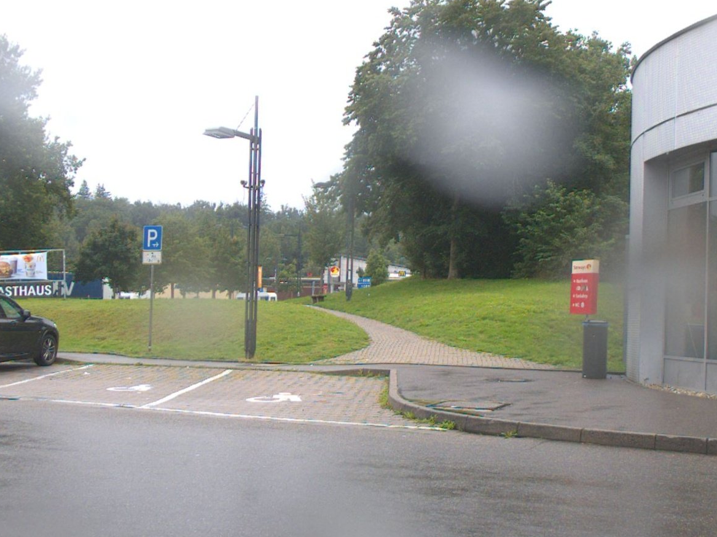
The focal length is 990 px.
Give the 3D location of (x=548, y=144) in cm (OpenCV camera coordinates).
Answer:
(938, -583, 4934)

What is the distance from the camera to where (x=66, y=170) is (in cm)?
5556

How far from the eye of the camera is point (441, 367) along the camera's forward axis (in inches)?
748

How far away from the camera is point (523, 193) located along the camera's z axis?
44876 mm

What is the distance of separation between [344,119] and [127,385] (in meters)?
30.3

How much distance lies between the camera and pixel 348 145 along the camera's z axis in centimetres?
4451

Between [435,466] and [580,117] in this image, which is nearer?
[435,466]

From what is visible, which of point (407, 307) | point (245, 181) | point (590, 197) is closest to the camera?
point (245, 181)

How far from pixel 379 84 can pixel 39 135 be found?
2190cm

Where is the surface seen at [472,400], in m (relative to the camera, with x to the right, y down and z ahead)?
(1.58, 1.74, 13.74)

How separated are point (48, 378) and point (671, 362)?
1171 centimetres

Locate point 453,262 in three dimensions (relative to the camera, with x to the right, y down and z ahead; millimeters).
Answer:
(4420, -252, 46175)

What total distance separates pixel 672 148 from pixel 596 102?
29596 mm

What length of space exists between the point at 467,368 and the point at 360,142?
27315mm

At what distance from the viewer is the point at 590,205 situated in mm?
41066

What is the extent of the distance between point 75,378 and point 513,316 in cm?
1417

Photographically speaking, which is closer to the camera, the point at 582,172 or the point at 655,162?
the point at 655,162

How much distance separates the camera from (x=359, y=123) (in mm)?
45652

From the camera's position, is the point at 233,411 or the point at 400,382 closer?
the point at 233,411

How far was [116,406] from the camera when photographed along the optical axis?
14.5 meters

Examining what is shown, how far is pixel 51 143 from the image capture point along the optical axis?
183 ft

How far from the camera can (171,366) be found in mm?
21434

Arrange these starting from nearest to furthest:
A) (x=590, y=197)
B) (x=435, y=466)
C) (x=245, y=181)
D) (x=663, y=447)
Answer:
(x=435, y=466)
(x=663, y=447)
(x=245, y=181)
(x=590, y=197)
